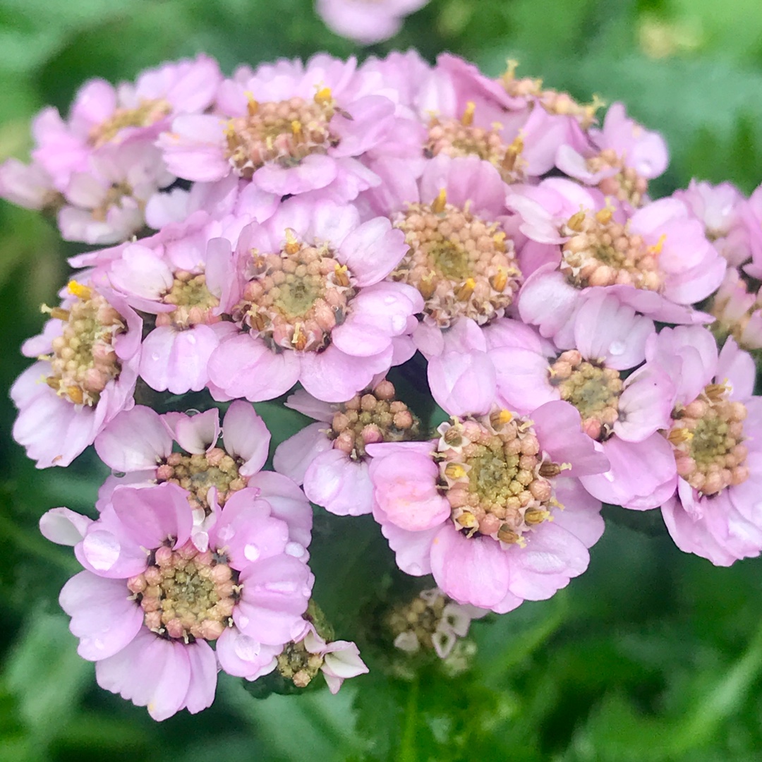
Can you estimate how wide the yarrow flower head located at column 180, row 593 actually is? 1.3cm.
